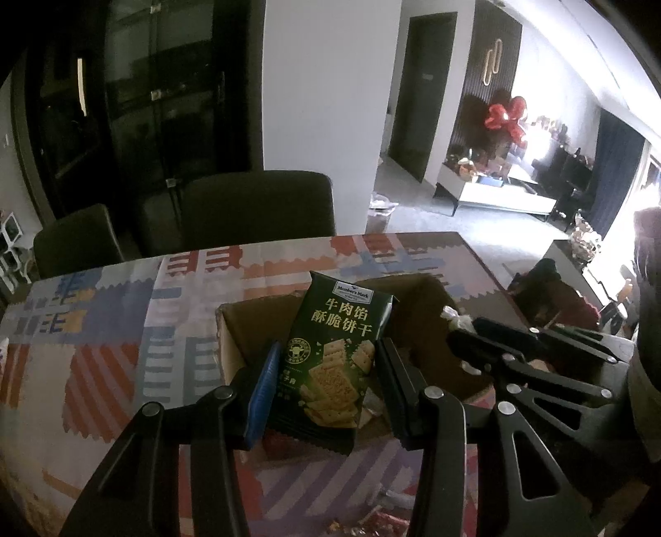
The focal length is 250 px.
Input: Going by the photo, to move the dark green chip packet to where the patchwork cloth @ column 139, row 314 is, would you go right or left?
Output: Left.
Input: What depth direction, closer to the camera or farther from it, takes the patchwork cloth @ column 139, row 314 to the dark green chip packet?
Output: Closer.
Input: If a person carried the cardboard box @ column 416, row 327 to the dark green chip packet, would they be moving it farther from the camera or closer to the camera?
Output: Closer.
